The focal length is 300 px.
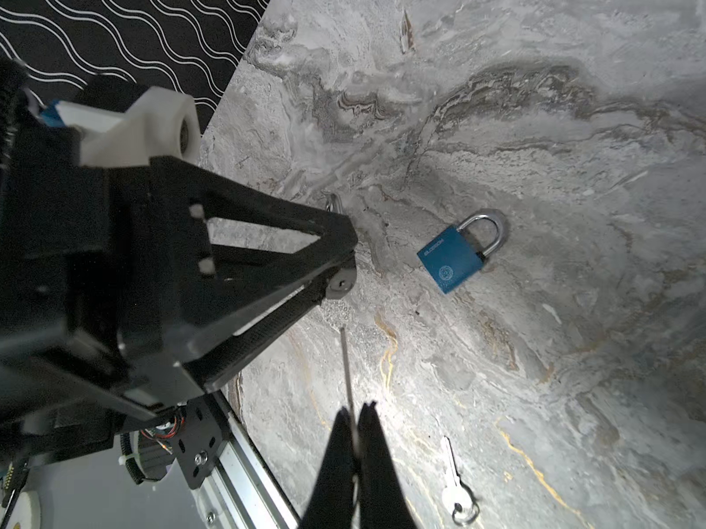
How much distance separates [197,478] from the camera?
0.31 m

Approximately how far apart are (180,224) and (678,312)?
24.7 cm

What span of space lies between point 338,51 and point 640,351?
1.250 feet

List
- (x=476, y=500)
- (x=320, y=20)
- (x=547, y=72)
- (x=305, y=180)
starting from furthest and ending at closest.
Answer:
1. (x=320, y=20)
2. (x=305, y=180)
3. (x=547, y=72)
4. (x=476, y=500)

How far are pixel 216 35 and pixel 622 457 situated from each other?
2.200 feet

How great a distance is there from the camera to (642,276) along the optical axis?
172mm

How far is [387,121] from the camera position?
290mm

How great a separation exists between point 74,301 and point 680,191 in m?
0.28

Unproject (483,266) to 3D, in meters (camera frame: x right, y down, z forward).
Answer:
(0.096, 0.001, 0.218)

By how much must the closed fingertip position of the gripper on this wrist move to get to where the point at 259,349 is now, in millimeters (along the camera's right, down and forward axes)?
(-43, -12, 43)

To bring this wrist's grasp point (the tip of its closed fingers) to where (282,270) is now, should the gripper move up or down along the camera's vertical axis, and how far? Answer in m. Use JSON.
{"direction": "up", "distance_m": 0.046}

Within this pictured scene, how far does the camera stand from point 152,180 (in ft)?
0.33

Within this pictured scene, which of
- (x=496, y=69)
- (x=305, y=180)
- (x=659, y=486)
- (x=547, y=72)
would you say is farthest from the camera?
(x=305, y=180)

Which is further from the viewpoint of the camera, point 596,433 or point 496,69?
point 496,69

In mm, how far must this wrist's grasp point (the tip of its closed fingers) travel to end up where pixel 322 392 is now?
183

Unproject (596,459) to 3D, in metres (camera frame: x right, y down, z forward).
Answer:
(0.137, 0.102, 0.168)

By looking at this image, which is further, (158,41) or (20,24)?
(158,41)

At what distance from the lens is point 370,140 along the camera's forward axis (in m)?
0.30

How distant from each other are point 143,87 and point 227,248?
3.44 inches

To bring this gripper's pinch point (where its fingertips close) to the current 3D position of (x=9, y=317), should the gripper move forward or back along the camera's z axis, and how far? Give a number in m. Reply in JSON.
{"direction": "back", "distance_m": 0.035}

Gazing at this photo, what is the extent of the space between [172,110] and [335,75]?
250mm

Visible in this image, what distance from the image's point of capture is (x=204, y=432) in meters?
0.32

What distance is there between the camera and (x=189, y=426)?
1.081 ft

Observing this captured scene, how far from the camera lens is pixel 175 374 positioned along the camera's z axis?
0.09 m

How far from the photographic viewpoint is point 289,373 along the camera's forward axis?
290 millimetres

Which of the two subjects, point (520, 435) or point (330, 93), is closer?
point (520, 435)

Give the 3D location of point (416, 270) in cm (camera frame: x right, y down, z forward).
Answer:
(5.2, 0.4, 24.5)
